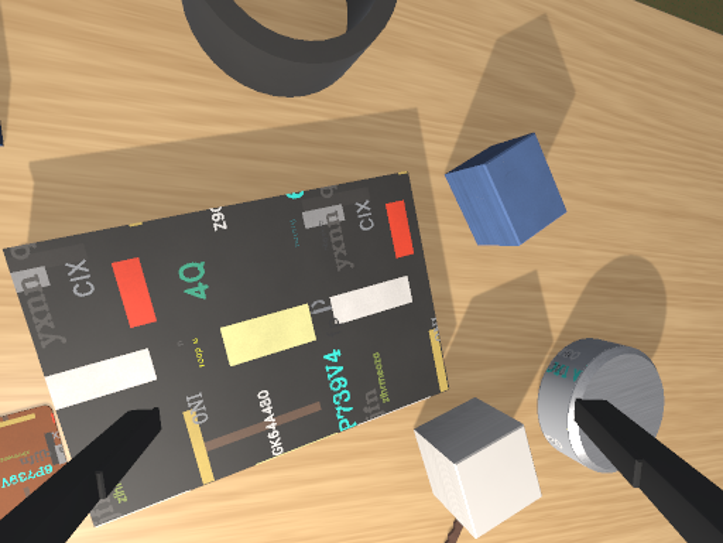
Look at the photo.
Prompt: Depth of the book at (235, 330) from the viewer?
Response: ~8.4 in

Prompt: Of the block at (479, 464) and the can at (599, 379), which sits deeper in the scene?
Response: the can

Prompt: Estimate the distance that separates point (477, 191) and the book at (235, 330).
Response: ~5.9 in

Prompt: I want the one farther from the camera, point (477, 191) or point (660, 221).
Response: point (660, 221)

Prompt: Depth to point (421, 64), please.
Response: ~10.3 in

